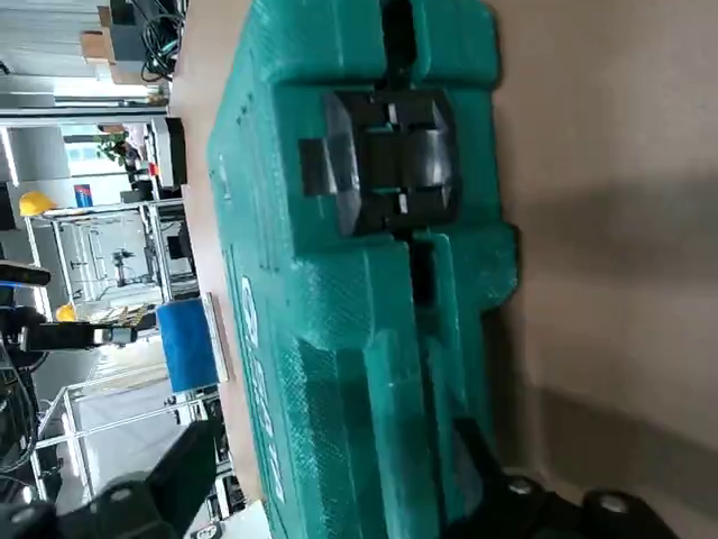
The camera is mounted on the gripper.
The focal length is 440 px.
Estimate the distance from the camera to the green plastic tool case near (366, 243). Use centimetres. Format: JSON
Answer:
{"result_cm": 14.3}
